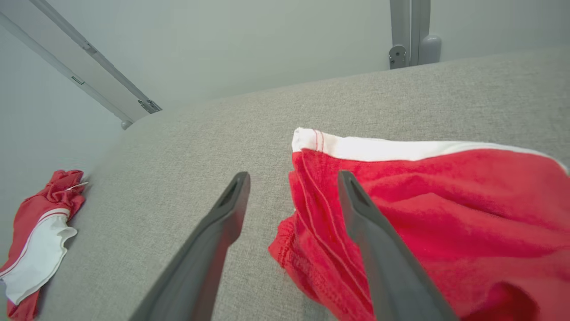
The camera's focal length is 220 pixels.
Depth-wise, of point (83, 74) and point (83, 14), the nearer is point (83, 14).
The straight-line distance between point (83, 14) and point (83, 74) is 8.4 inches.
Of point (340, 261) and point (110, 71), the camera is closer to point (340, 261).
